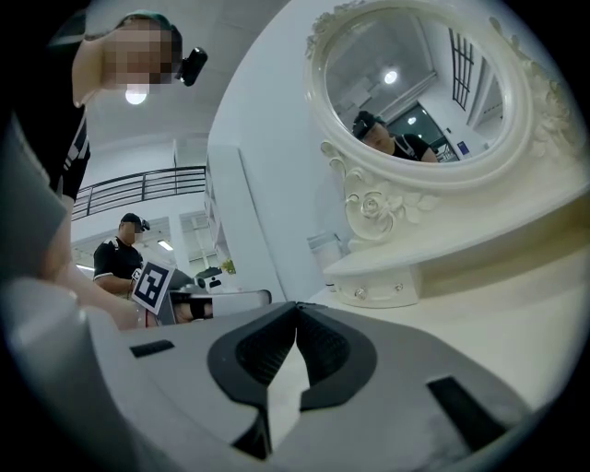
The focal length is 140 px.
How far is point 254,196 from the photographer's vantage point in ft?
3.073

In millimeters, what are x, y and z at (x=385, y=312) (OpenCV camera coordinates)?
(158, 140, 200)

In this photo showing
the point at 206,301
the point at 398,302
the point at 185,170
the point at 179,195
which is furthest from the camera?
the point at 185,170

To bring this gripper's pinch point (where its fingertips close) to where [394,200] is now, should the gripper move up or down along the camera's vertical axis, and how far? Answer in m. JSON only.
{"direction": "up", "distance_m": 0.125}

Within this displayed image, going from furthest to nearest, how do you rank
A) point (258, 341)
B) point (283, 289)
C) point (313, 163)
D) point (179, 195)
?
point (179, 195) → point (283, 289) → point (313, 163) → point (258, 341)

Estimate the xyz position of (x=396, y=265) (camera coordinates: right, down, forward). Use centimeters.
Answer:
(14.8, 4.9, 17.6)

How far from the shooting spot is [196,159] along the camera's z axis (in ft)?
12.135

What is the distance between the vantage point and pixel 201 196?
2.719 m

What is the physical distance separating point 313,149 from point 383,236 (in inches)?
15.25

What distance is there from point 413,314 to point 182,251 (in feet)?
10.532

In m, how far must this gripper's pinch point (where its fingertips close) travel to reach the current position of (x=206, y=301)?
0.118

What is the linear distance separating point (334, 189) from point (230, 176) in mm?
826

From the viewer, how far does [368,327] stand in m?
0.062

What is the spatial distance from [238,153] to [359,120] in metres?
1.049

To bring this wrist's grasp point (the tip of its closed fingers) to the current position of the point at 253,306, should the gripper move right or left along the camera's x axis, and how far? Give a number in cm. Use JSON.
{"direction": "left", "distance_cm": 4.9}

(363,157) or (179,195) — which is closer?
(363,157)

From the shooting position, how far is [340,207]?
44.1 centimetres

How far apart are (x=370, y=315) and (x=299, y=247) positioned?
0.468m

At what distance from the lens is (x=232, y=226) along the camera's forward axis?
83.8cm

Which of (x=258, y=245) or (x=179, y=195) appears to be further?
(x=179, y=195)

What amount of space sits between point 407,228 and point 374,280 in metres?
0.148

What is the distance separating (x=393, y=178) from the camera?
9.80 inches

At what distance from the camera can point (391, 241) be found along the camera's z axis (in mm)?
289

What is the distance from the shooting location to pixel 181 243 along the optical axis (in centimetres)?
228.1

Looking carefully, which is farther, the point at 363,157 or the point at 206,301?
the point at 363,157

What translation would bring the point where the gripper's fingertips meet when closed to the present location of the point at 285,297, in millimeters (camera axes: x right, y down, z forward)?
(-65, 381, 776)

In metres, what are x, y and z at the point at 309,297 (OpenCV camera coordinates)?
(0.068, 0.333, 0.676)
